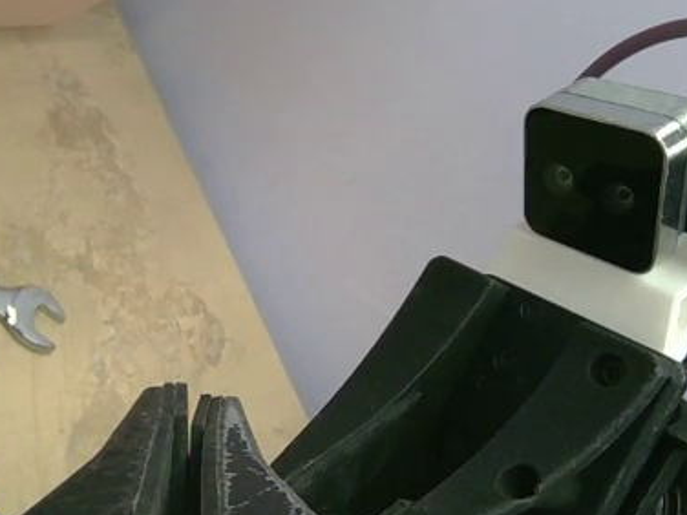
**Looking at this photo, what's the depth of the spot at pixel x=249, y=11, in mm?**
It's roughly 816mm from the lens.

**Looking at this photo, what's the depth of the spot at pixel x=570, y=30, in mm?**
It's roughly 711mm from the lens.

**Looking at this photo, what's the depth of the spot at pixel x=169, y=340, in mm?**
It's roughly 658mm from the lens.

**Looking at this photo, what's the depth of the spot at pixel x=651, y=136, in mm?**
It's roughly 201mm from the lens.

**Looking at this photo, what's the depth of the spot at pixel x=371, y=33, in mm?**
It's roughly 773mm from the lens.

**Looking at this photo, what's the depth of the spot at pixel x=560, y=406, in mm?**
It's roughly 188mm from the lens.

